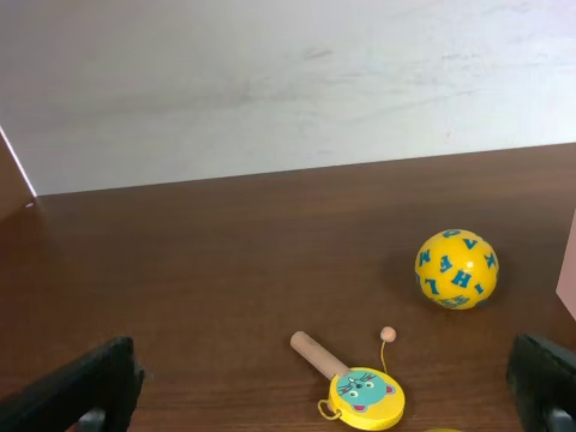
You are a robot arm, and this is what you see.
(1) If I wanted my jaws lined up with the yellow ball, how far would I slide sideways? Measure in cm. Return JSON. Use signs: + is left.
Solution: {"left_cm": -10.2}
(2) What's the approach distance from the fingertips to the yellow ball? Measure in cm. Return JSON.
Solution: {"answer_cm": 19.4}
